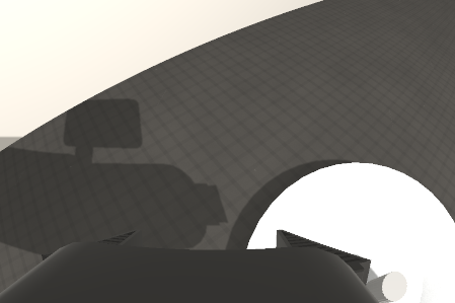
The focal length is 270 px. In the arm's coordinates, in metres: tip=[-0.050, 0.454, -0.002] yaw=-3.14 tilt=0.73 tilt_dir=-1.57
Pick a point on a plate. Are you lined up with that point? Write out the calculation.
Plate: pixel (379, 233)
Where the gripper would land if lowered straight down: (214, 262)
Offset right in the picture ≈ 0.109 m
Offset up in the picture ≈ 0.008 m
Picture right, in the arm's axes = (cos(yaw), sin(yaw)) = (cos(-3.14), sin(-3.14)) = (-1.000, -0.002)
Picture up, in the arm's axes = (-sin(yaw), cos(yaw)) = (0.002, -1.000)
Move = offset right · picture right + offset up · picture up = 0.109 · (-1.000, -0.002) + 0.008 · (0.002, -1.000) = (-0.109, -0.008) m
Target = tip + move = (-0.050, 0.454) + (-0.109, -0.008) = (-0.159, 0.446) m
Distance to move = √((-0.109)² + (-0.008)²) = 0.109 m
Lined up (within 0.02 m)? 0.109 ≥ 0.02, so no
